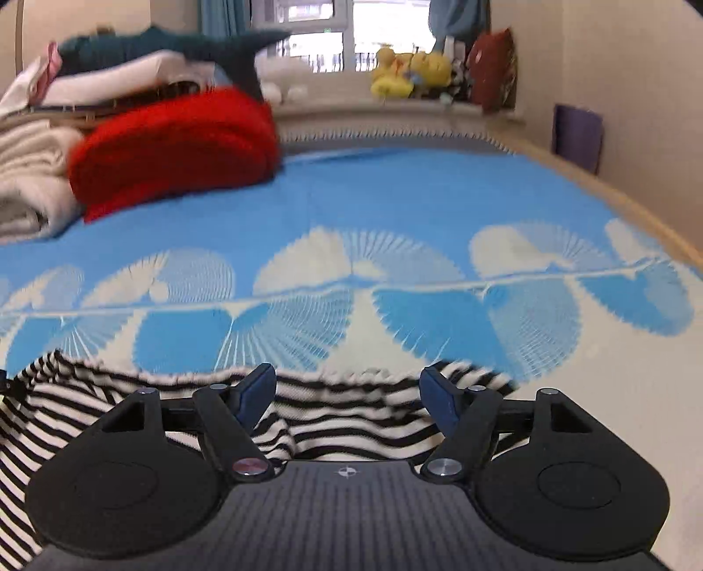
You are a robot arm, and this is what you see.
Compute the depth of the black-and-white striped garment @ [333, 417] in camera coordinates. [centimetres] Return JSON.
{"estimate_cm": 26.4}
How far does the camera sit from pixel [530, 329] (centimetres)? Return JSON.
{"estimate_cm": 33.2}
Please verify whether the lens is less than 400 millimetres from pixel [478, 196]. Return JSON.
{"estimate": false}
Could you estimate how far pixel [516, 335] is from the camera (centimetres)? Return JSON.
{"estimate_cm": 32.7}
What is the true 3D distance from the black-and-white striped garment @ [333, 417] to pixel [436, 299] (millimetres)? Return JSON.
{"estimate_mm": 195}
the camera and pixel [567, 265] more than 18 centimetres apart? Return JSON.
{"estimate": true}
